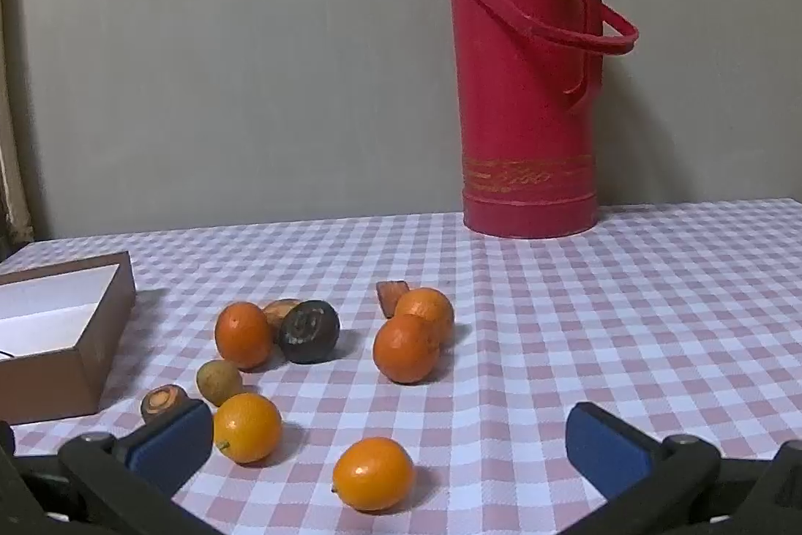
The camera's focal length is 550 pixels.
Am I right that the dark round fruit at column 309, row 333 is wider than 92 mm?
no
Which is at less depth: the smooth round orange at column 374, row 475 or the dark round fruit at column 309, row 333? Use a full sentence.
Between the smooth round orange at column 374, row 475 and the dark round fruit at column 309, row 333, the lens is nearest to the smooth round orange.
